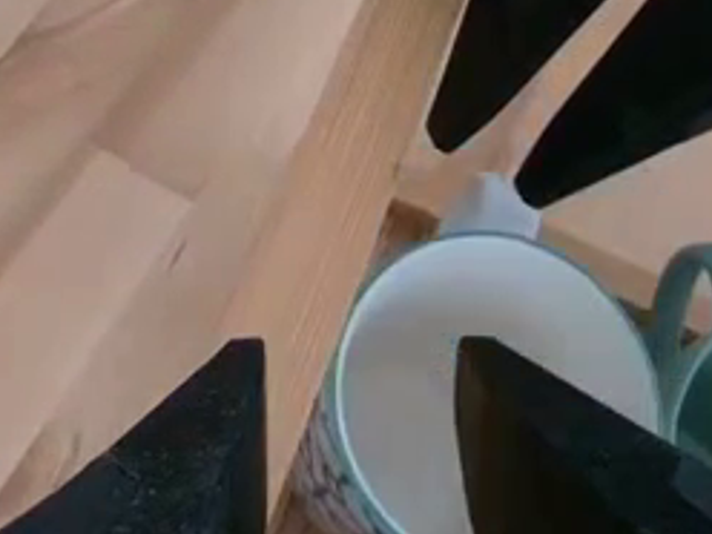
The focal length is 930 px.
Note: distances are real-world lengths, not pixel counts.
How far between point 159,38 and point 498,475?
29.9 cm

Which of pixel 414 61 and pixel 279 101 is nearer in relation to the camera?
pixel 414 61

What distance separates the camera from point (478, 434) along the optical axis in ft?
0.326

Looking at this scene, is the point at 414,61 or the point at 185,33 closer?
the point at 414,61

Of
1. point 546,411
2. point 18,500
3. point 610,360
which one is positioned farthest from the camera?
point 18,500

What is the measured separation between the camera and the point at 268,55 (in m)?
0.367

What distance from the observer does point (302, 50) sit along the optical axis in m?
0.373

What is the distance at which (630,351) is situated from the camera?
9.46 inches

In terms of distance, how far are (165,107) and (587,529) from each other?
0.300 meters

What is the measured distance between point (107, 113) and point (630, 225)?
212 millimetres

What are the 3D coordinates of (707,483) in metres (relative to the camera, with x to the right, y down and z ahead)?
(0.026, 0.016, 0.073)

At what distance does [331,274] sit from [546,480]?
86 mm

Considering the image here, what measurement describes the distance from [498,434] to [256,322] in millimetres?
71

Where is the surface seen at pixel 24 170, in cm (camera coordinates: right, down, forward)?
(-12.0, -3.5, 32.5)

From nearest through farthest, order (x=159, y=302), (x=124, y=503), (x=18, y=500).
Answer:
(x=124, y=503) → (x=18, y=500) → (x=159, y=302)

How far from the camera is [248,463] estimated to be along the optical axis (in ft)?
0.275

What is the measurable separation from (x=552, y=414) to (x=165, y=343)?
0.816 feet

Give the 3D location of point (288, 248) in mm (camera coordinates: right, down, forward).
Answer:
(-12, -3, 163)

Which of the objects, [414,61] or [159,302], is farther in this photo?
[159,302]

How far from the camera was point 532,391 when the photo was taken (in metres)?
0.092

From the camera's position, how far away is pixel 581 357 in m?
0.241

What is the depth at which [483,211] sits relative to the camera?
0.265 m

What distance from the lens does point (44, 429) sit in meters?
0.300
